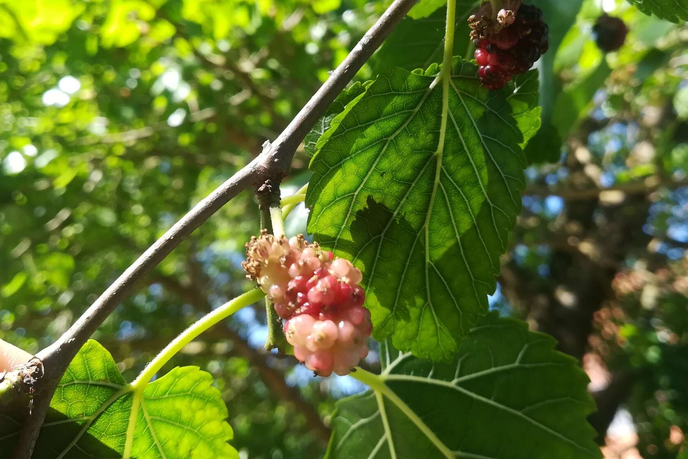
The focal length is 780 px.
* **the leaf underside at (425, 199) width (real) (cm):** 3.4
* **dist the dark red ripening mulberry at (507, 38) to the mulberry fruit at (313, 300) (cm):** 5.1
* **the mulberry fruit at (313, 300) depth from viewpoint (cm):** 10.7
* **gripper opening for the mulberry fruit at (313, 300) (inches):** 0.5
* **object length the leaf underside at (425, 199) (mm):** 48
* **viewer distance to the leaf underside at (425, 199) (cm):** 12.6
